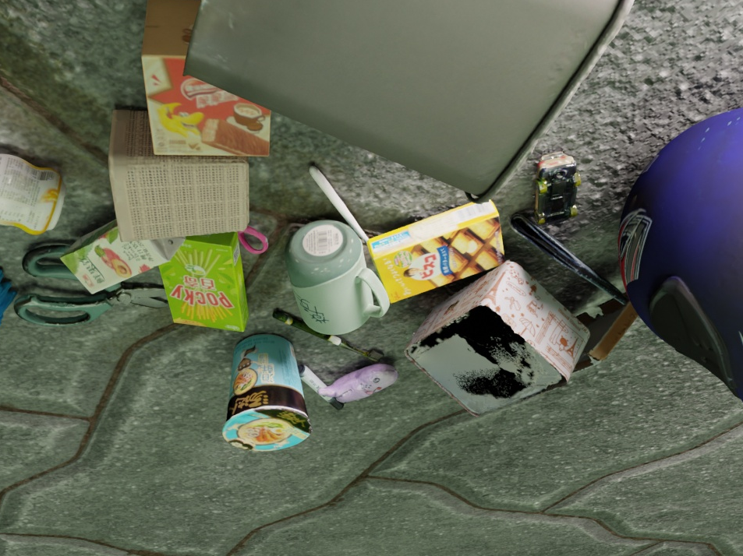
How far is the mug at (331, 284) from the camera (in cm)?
75.6
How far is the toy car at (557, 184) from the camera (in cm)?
73.1
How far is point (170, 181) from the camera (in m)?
0.579
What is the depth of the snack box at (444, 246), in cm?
78.0
